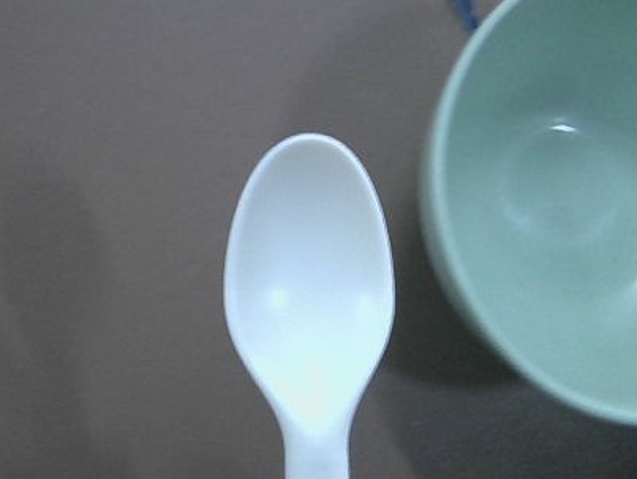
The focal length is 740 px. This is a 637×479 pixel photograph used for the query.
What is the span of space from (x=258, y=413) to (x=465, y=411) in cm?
7.1

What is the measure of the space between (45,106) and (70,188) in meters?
0.029

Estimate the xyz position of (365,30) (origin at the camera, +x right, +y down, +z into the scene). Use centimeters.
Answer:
(1.7, -7.4, 26.1)

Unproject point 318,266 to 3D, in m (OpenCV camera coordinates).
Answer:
(0.000, 0.006, 0.169)

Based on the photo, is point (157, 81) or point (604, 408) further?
point (157, 81)

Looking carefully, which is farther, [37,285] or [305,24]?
[305,24]

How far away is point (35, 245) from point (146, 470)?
0.079m

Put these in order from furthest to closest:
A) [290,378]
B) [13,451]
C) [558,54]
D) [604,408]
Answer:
[558,54] > [13,451] > [604,408] > [290,378]

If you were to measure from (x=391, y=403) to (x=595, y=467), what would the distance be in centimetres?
7.5

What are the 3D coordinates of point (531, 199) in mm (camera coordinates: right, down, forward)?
(74, -14, 260)

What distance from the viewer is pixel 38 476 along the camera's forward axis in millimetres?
225

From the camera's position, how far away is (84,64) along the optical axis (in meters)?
0.239

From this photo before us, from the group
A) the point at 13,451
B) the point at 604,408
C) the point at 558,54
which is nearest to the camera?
the point at 604,408

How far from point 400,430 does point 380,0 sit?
0.150 m

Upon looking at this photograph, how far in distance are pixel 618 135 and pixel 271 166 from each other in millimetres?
145

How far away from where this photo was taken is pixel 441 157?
202 millimetres

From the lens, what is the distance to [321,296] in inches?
6.53

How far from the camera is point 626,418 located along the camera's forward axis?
0.204 m

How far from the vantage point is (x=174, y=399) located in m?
0.235

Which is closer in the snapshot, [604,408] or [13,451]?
[604,408]

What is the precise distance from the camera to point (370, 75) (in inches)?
10.20

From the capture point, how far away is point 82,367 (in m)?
0.230

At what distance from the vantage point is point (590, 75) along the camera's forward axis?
0.254 metres
